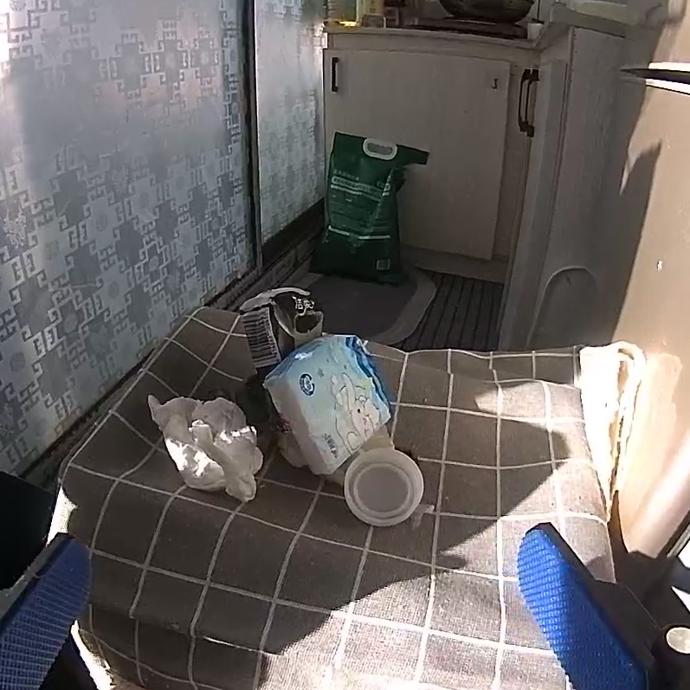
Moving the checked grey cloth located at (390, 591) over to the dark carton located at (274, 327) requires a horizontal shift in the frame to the left.
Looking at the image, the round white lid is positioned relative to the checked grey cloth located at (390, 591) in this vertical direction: up.
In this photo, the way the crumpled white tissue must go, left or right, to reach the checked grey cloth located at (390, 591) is right.
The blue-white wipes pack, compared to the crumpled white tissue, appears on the right side in the image.
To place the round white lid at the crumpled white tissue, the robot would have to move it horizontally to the left in the image.
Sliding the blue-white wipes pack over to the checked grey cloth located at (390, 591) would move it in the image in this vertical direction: down.
